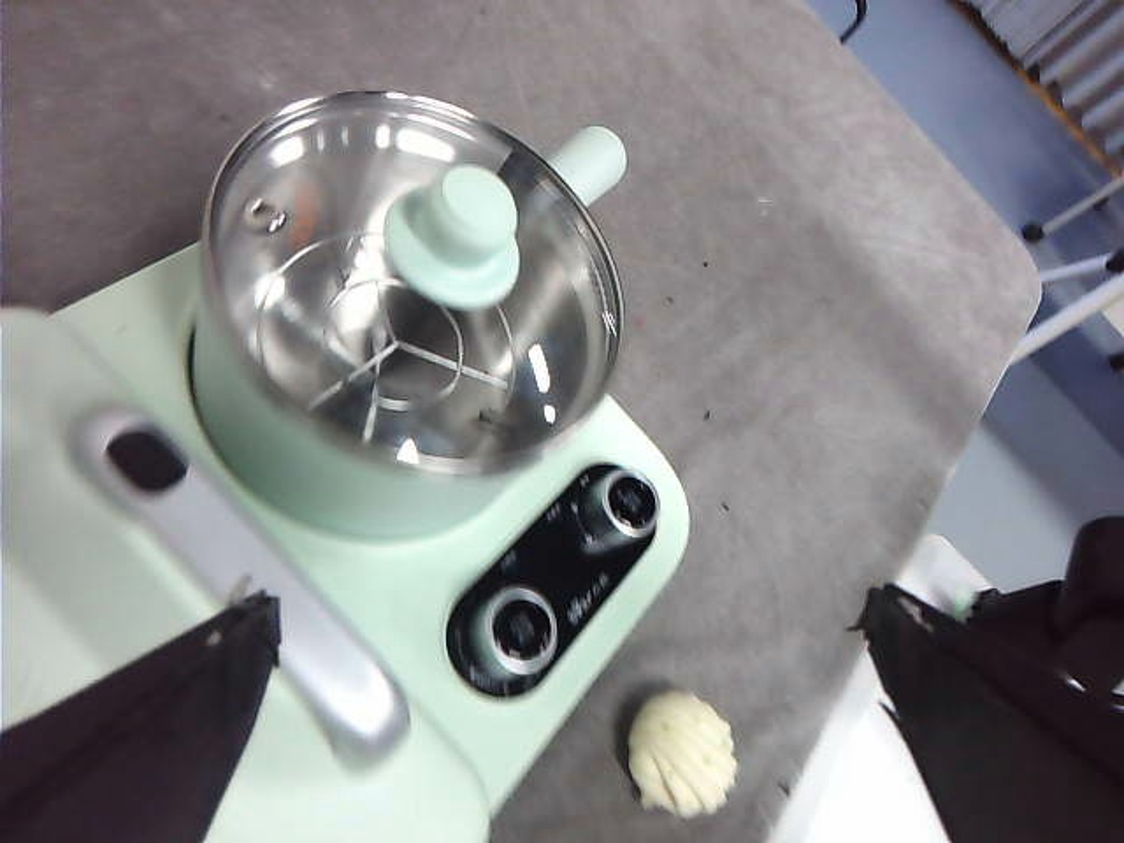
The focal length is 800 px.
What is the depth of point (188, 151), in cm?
43.1
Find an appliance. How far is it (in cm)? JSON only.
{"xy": [478, 575], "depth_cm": 34.9}
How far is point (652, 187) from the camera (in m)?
0.59
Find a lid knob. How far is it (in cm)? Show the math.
Location: (450, 229)
Opposite edges: (428, 185), (493, 304)
Size in pixels = √((493 - 428)² + (304 - 185)²) = 136 px
Physical size ≈ 4.4 cm
Depth = focal length · physical size / size in pixels = 800 · 4.4 / 136 = 25.9 cm
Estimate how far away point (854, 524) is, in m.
0.55
